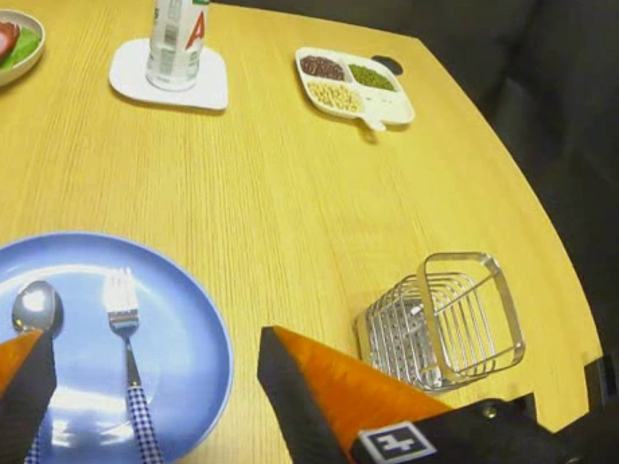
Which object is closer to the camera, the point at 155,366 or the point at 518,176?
the point at 155,366

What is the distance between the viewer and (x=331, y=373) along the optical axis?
0.12m

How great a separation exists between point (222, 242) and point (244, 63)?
0.34 m

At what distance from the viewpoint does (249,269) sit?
35.7 centimetres

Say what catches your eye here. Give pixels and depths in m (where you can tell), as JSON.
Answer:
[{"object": "small divided tray", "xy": [354, 85], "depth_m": 0.577}, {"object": "bottle", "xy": [179, 11], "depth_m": 0.379}, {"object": "blue plate", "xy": [180, 308], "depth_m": 0.303}, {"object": "wire cutlery holder", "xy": [444, 320]}, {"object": "spoon", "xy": [37, 308], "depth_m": 0.252}, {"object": "fork", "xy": [129, 349], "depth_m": 0.271}]

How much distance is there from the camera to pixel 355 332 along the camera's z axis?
356 millimetres

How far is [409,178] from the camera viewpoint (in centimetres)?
50.7

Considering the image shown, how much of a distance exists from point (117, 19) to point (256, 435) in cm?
66.1

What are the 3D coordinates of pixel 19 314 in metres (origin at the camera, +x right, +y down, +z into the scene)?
(-0.187, 0.072, 0.247)

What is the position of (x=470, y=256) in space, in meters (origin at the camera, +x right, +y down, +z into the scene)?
(0.125, 0.025, 0.325)

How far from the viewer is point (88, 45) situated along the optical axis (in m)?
0.49

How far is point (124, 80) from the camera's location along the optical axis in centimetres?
45.0

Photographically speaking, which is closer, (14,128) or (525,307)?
(14,128)

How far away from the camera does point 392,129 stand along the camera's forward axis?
563 millimetres

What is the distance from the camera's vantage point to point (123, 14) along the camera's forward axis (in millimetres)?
576

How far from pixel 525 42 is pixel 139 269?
2.928ft

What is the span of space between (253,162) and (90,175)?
0.16 meters

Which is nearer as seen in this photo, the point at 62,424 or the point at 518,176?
the point at 62,424
